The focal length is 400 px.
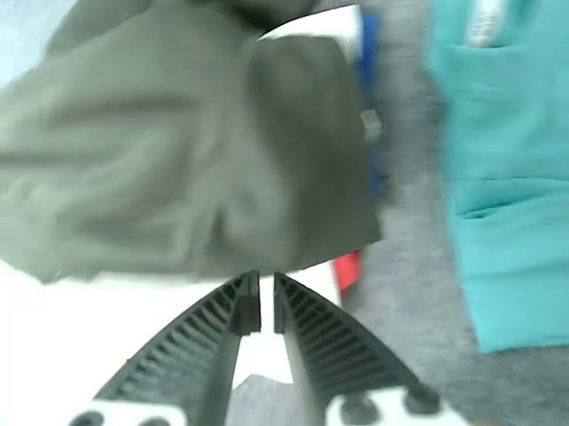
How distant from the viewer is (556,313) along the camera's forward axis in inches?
9.25

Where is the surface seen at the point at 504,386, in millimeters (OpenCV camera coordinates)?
(133, 104, 243)

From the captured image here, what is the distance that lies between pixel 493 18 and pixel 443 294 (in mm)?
153

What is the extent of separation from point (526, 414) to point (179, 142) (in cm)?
25.5

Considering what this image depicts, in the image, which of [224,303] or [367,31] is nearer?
[224,303]

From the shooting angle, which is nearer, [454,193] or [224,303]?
[224,303]

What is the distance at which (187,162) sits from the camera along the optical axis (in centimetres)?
18.4

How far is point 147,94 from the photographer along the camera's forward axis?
177 millimetres

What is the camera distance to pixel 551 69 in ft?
0.664

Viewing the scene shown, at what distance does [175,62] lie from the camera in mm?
174

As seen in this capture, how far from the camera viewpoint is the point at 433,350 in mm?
248

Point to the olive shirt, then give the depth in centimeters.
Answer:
(178,169), 18.4 centimeters

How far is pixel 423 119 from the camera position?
0.240 m

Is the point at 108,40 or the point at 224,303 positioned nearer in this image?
the point at 224,303

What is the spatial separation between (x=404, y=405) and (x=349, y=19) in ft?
0.626

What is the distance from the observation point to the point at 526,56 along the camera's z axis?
0.200 metres

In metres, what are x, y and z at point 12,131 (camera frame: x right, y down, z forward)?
(-0.131, -0.040, 0.194)

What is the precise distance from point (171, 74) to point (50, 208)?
3.27 inches
